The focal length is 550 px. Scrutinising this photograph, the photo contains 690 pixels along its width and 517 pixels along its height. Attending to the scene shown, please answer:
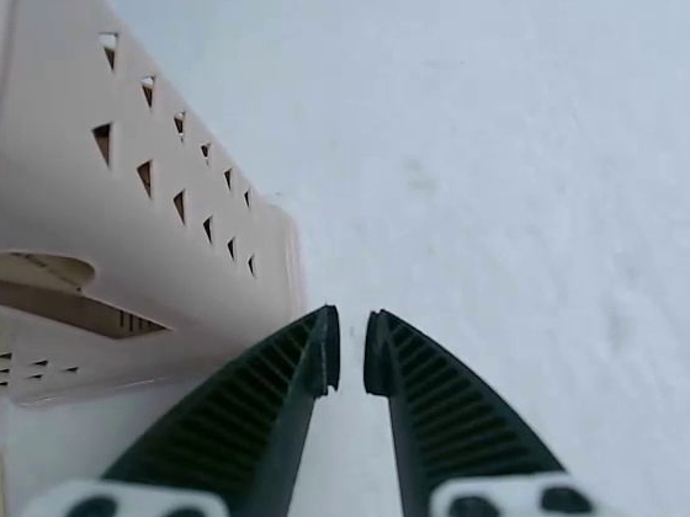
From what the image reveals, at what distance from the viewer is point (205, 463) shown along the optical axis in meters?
0.088

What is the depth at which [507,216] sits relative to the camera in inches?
9.20

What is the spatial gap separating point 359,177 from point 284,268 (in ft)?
0.188

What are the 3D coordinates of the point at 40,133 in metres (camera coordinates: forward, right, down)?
(0.114, -0.060, -0.025)

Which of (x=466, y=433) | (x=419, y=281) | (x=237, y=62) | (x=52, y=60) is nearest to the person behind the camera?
(x=466, y=433)

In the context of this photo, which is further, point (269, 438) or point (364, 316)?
point (364, 316)

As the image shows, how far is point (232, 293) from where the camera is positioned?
0.194 m

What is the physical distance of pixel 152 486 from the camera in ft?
0.269

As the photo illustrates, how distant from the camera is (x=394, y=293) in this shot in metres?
0.235

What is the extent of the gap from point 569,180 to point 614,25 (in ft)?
0.280

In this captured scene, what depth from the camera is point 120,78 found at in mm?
149

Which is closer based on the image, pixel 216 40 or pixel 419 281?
pixel 419 281

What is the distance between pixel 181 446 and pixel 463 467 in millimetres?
45

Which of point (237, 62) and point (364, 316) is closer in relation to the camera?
point (364, 316)

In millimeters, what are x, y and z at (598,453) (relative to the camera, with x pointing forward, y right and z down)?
(190, 88, 68)

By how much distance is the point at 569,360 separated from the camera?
0.670ft

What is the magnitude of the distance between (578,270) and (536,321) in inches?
1.06

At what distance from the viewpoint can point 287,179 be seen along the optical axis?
27.5cm

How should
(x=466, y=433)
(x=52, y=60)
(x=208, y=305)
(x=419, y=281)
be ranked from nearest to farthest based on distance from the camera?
1. (x=466, y=433)
2. (x=52, y=60)
3. (x=208, y=305)
4. (x=419, y=281)

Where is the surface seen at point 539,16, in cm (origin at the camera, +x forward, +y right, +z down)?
(26.9, 9.5, -11.9)

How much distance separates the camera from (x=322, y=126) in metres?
0.281

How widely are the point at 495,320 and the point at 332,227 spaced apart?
0.282 ft

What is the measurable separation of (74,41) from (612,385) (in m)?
0.196
